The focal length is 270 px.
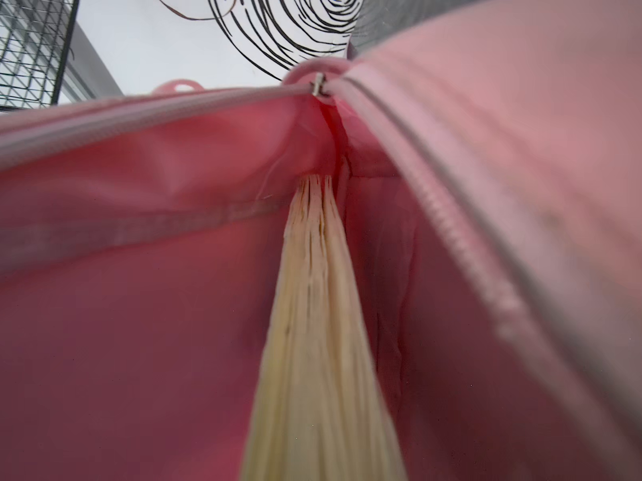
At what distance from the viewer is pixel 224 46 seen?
0.410 m

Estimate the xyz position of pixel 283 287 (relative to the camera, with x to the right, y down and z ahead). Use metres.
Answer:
(-0.011, 0.013, 0.077)

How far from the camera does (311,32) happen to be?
0.393 metres

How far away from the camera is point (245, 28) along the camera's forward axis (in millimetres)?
386

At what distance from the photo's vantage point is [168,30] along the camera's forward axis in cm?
38.2

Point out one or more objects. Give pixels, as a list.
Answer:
- metal slider (318, 89)

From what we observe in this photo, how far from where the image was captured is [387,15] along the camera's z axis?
0.252 metres

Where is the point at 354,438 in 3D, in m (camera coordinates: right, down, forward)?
(0.007, 0.039, 0.057)

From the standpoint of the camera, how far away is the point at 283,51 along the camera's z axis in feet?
1.379

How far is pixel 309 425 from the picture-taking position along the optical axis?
0.059 metres

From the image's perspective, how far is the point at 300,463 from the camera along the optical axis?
56 millimetres
